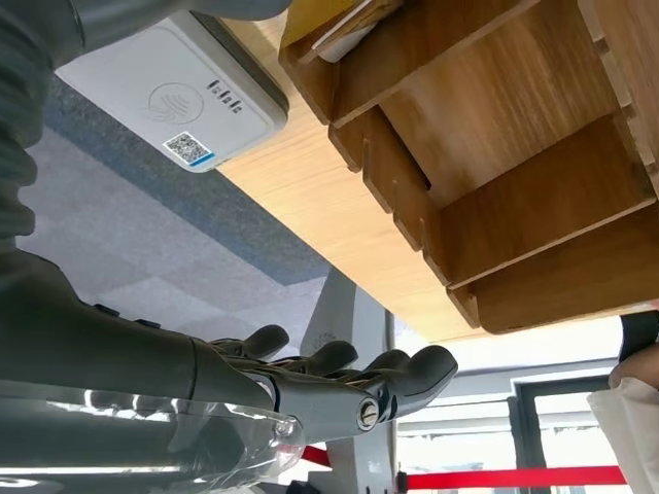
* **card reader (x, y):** column 174, row 95
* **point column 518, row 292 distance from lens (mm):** 230
